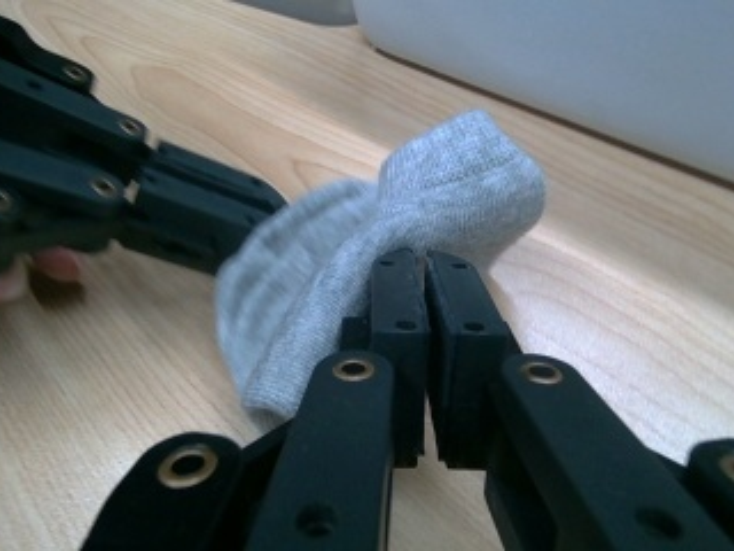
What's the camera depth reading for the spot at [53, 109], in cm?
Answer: 13.0 centimeters
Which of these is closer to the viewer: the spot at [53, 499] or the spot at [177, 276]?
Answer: the spot at [53, 499]
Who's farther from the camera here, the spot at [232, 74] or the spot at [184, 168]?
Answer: the spot at [232, 74]
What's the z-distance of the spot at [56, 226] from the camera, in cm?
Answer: 11.5 centimeters
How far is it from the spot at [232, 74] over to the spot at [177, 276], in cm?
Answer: 11.8 centimeters
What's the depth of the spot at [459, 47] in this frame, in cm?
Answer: 18.5 centimeters
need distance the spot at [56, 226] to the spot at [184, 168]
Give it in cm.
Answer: 3.7 centimeters
